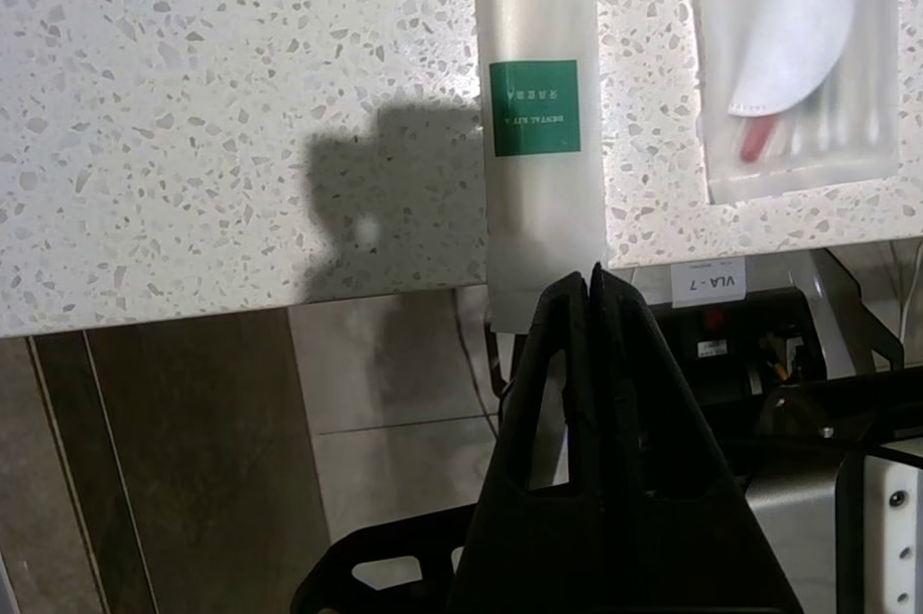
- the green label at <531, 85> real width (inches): 1.1
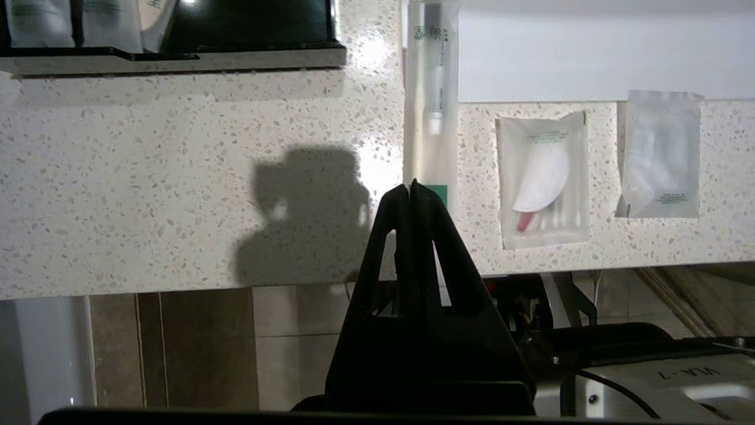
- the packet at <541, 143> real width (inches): 2.5
